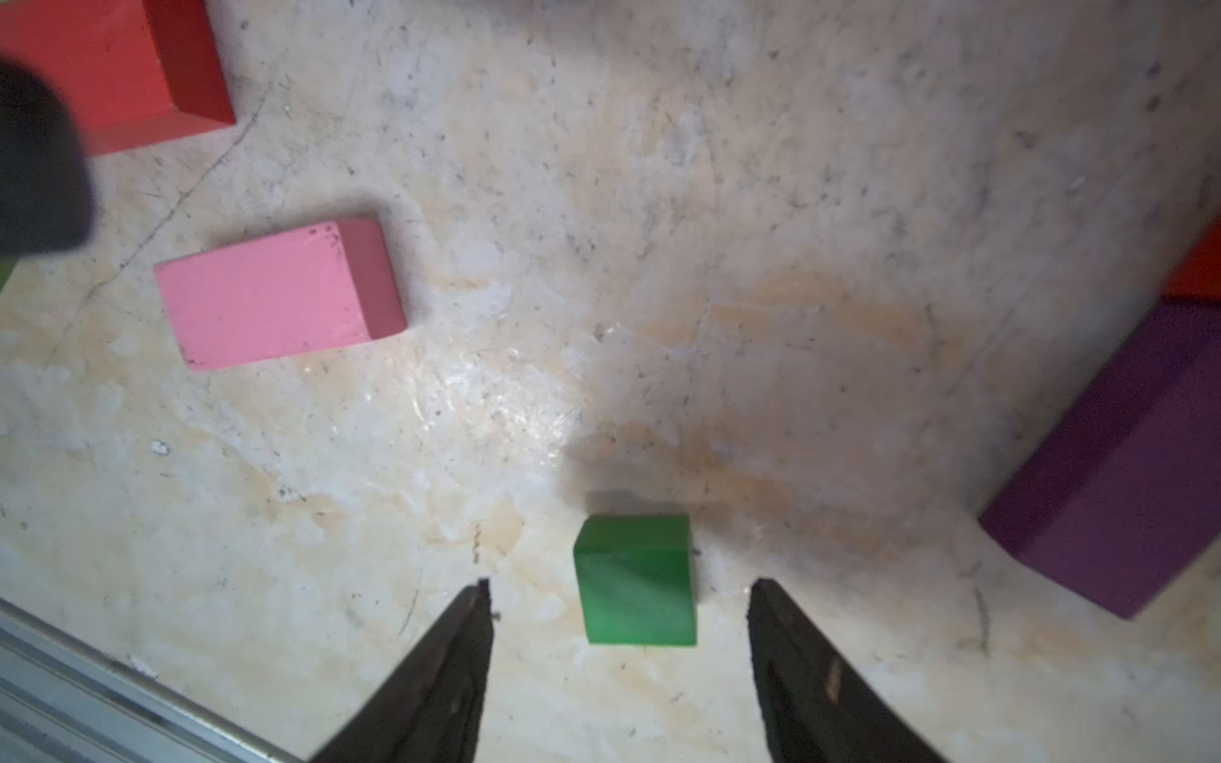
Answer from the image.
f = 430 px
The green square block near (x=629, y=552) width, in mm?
About 31 millimeters
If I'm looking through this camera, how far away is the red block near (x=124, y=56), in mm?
About 103 millimeters
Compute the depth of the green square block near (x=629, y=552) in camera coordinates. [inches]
About 4.5 inches
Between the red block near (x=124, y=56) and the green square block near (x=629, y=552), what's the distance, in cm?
About 16.9 centimeters
